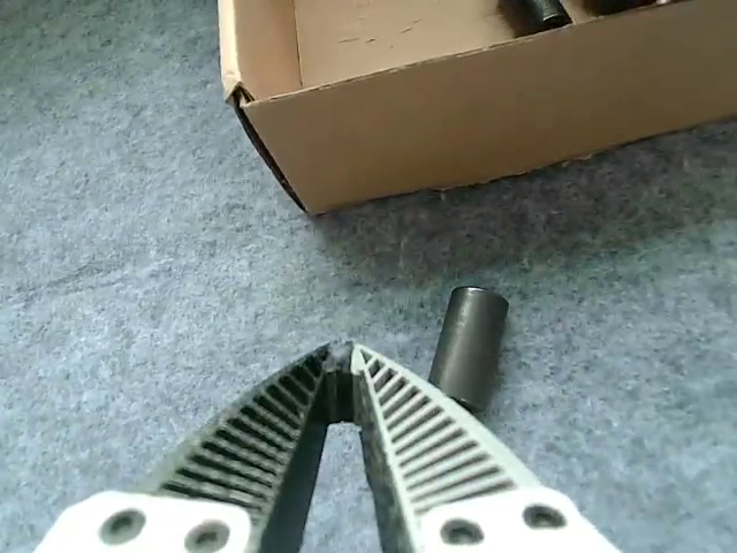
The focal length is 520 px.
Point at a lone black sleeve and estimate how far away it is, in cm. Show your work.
Location: (471, 343)
Edge pixels: (439, 340), (498, 356)
Size in the image = sqrt((498 - 439)^2 + (356 - 340)^2) = 61 px
Physical size: about 1.7 cm
Depth = focal length * physical size / size in the image = 520 * 1.7 / 61 = 14.5 cm
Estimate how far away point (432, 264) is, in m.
0.17
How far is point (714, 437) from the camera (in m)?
0.14
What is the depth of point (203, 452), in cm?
8.8
